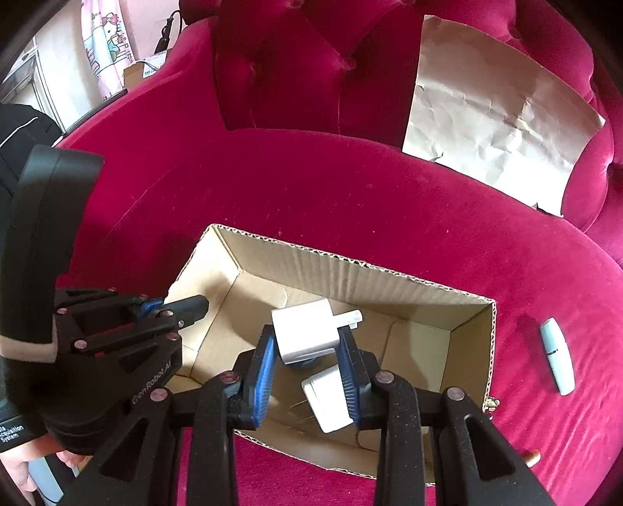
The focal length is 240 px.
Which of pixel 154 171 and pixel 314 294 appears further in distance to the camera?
pixel 154 171

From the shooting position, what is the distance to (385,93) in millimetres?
284

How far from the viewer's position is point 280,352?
0.356 feet

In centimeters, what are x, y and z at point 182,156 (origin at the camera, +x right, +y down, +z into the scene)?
(-25.3, -23.1, 39.0)

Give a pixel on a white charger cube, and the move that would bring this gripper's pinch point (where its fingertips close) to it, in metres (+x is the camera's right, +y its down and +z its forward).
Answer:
(304, 332), offset (-0.003, -0.008, -0.016)

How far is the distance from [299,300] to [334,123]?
1.083ft

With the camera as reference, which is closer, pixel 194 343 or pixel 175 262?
pixel 194 343

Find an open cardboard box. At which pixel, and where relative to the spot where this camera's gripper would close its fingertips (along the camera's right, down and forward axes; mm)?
(350,272), offset (26, -36, 27)

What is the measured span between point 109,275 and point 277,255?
263 millimetres

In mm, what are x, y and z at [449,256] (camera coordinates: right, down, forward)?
(145, -17, 217)

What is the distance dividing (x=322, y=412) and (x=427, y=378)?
90mm

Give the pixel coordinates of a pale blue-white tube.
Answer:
(557, 359)

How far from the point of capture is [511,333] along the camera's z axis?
0.168 meters

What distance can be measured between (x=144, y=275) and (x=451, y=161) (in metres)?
0.450

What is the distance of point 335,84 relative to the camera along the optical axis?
1.007 feet

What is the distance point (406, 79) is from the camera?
0.818 feet

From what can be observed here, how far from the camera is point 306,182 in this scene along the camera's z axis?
0.959ft

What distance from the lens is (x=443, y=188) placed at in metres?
0.269

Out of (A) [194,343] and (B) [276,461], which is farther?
(A) [194,343]

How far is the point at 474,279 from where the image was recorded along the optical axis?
20.1 centimetres
